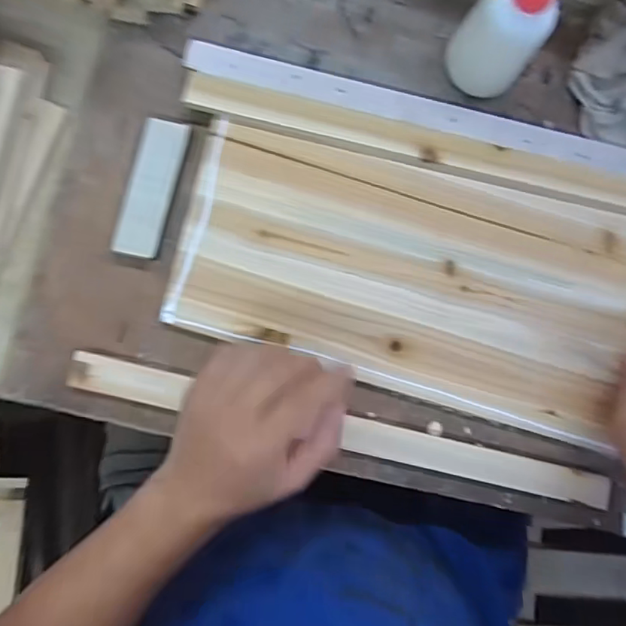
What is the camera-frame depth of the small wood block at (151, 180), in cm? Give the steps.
Edges: (169, 120), (132, 257)
Real span across the line of sight ≈ 11.2 cm
Span in the image = √((169 − 132)² + (257 − 120)²) = 142 px
Focal length ≈ 540 px
Depth = focal length × real span / span in the image = 540 × 11.2 / 142 = 42.6 cm
